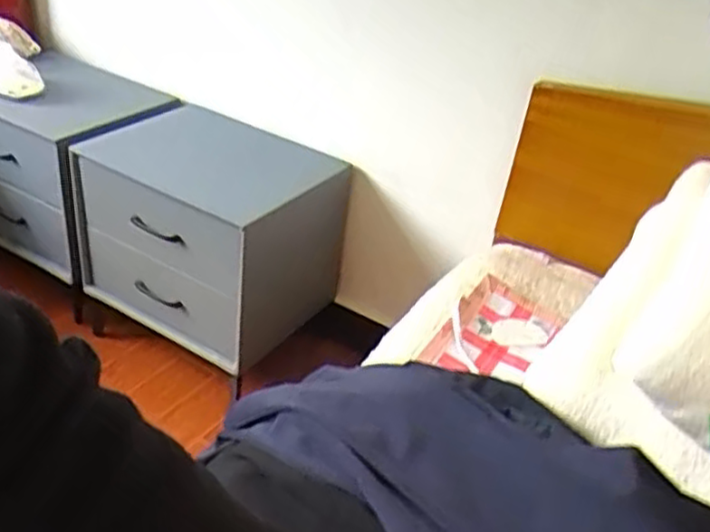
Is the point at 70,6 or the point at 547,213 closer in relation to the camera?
the point at 547,213

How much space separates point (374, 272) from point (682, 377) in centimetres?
98.8

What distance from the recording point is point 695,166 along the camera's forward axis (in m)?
0.914

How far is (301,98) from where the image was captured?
1492 millimetres

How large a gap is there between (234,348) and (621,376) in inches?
31.94

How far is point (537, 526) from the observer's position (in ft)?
1.946

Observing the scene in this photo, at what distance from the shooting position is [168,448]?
359 millimetres

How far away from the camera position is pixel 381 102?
1274 millimetres

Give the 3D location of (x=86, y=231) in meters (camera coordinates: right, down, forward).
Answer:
(-0.555, -0.072, 1.480)

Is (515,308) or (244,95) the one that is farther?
(244,95)

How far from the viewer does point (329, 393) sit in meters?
0.788

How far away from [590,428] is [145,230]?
3.053 ft

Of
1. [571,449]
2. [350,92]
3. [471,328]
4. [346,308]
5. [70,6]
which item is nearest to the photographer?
[571,449]

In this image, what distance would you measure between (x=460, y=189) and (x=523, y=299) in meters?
0.259

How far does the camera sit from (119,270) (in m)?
1.470

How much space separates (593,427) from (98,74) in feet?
4.638

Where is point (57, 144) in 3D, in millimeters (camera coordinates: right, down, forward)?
(-596, -244, 1435)

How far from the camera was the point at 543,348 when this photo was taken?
3.142ft

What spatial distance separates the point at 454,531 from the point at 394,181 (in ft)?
2.914

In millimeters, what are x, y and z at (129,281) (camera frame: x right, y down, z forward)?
(-460, 32, 1462)

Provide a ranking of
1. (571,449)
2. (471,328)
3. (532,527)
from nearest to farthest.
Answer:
1. (532,527)
2. (571,449)
3. (471,328)

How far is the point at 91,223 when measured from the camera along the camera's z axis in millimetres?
1457

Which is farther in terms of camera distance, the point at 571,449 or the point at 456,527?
the point at 571,449
